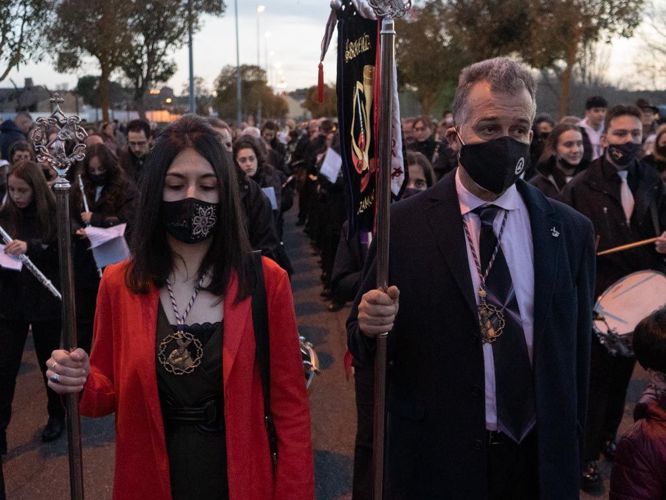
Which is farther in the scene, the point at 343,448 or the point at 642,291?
the point at 343,448

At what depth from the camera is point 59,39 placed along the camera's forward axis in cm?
2263

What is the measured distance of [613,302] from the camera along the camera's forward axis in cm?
490

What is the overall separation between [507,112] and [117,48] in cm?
2311

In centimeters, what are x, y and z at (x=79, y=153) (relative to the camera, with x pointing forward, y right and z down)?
(249, -72, -27)

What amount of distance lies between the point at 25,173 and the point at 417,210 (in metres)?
3.90

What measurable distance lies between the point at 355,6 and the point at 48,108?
51206 millimetres

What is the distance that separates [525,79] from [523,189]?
1.11 ft

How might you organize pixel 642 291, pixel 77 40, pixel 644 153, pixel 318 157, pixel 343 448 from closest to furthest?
pixel 642 291 < pixel 343 448 < pixel 644 153 < pixel 318 157 < pixel 77 40

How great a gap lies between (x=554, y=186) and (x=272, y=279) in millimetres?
3835

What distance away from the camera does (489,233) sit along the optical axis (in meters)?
2.71

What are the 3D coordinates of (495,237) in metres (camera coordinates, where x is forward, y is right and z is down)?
(2.70, 0.50, -0.04)

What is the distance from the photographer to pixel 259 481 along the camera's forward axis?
2.53 metres

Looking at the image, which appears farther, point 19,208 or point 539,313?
point 19,208

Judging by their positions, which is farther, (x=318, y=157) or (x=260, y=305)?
(x=318, y=157)

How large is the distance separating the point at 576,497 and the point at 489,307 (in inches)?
25.0

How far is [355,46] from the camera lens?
2.64 m

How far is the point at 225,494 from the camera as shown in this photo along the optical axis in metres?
2.54

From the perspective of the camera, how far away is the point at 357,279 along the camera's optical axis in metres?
4.19

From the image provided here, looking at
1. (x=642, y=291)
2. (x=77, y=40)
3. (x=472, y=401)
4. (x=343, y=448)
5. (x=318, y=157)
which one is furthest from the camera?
(x=77, y=40)

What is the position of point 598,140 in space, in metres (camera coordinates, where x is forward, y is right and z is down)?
(9.27, 2.78, -1.14)

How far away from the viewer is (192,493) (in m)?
2.53

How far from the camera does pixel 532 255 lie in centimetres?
268
